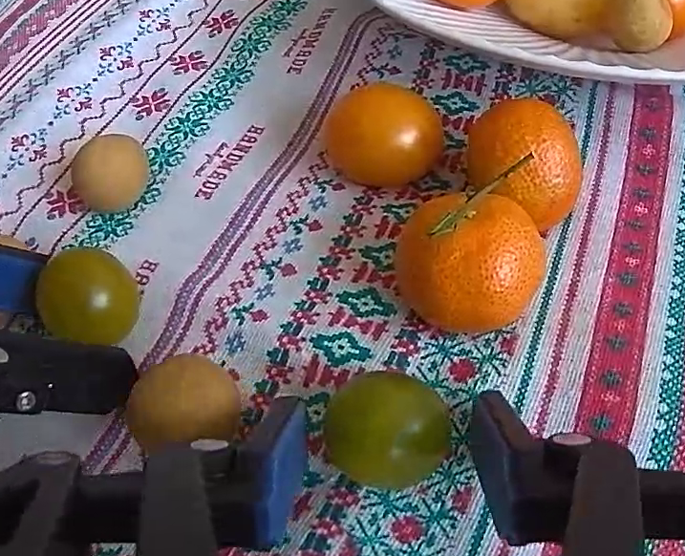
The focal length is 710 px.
- How far do you reckon the surface at [147, 54] is from the surface at [188, 249]?
[A] 0.271 metres [B] 0.182 metres [C] 0.404 metres [D] 0.122 metres
- D
- Camera-to-surface at [188, 249] range?
[A] 0.215 metres [B] 0.461 metres
- A
- dist the surface at [203, 145] to the surface at [122, 89]?
[A] 0.085 metres [B] 0.059 metres
- B
- Roughly how much farther back than the surface at [591, 260] is the surface at [203, 145]?
[A] 0.091 metres [B] 0.151 metres [C] 0.034 metres [D] 0.055 metres
- D
- Is the surface at [198, 77] at a shallower depth than the surface at [427, 296]?
[A] No [B] Yes
- A
- i need the depth for the surface at [122, 89]
[A] 0.670 metres [B] 0.431 metres [C] 1.041 metres [D] 0.277 metres
- D
- How distant is the surface at [427, 296] from the surface at [198, 77]?
[A] 0.157 metres [B] 0.101 metres [C] 0.042 metres [D] 0.065 metres
- A
